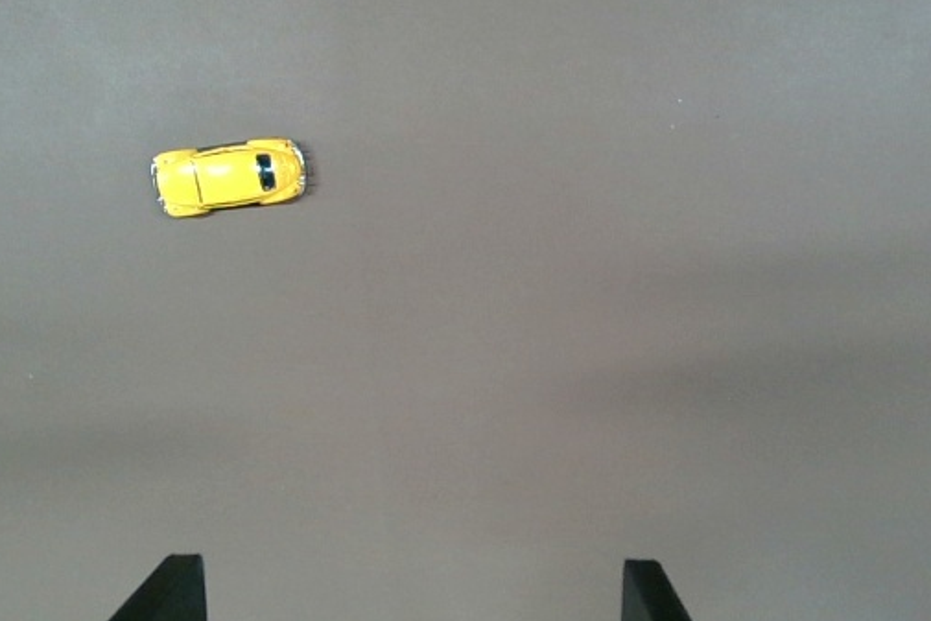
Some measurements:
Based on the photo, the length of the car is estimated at 10.8 cm.
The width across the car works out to 4.3 cm.
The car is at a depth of 49.7 cm.
